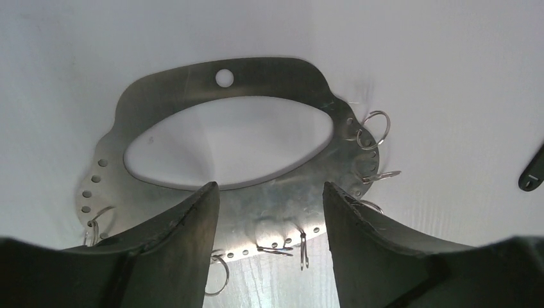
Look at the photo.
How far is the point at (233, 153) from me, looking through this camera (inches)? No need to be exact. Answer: roughly 6 inches
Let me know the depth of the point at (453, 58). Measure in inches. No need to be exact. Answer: roughly 6 inches
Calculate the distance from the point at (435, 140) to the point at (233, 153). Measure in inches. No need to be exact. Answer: roughly 5 inches
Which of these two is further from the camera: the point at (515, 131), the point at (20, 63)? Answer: the point at (515, 131)
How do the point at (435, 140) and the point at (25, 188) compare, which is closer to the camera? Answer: the point at (25, 188)
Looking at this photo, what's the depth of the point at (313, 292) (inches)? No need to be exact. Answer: roughly 8 inches
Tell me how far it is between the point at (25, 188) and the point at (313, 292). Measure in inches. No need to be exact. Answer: roughly 7 inches
